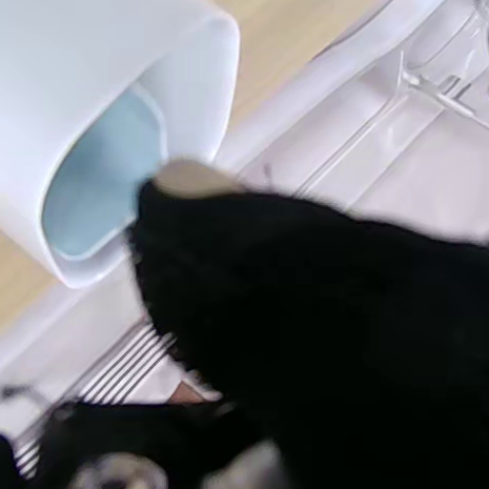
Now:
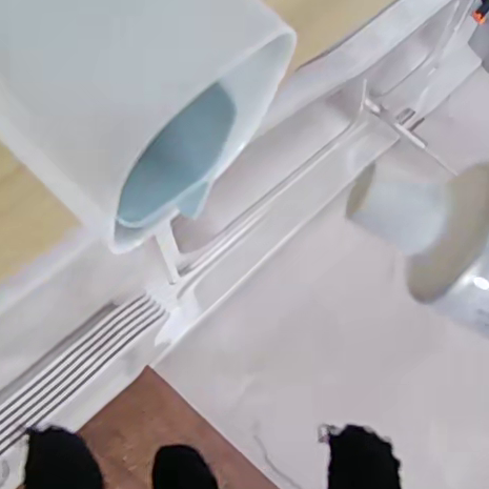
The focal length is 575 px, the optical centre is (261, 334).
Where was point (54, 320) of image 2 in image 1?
[86, 342]
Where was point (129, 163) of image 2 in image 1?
[41, 190]
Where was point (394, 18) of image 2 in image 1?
out of view
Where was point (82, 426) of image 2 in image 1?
hidden
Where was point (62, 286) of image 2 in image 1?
[92, 307]
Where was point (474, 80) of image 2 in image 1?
out of view
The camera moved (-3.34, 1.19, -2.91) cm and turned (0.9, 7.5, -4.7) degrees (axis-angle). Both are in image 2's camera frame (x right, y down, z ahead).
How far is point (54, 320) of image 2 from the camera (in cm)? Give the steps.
Same point in image 1: (86, 342)
Lens distortion: small
With the camera's turn undone = (86, 342) rotated by (-0.9, -7.5, 4.7) degrees = (-1, 333)
Disparity in x = -1 - 54 = -55 px
Pixels from centre = -1 - 261 = -262 px
Depth = (focal length * move right - pixels from centre * move ahead) / disparity = (575 * (-3.34) - (-262) * (-2.91)) / (-55) = (-1920.5 - 762.42) / (-55) = -2682.92 / (-55) = 48.8 cm
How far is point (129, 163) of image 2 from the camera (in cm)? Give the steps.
Same point in image 1: (41, 190)
Lens distortion: small
With the camera's turn undone = (41, 190) rotated by (-0.9, -7.5, 4.7) degrees = (-36, 169)
Disparity in x = -36 - 129 = -165 px
Pixels from centre = -36 - 261 = -297 px
Depth = (focal length * move right - pixels from centre * move ahead) / disparity = (575 * (-3.34) - (-297) * (-2.91)) / (-165) = (-1920.5 - 864.27) / (-165) = -2784.77 / (-165) = 16.9 cm
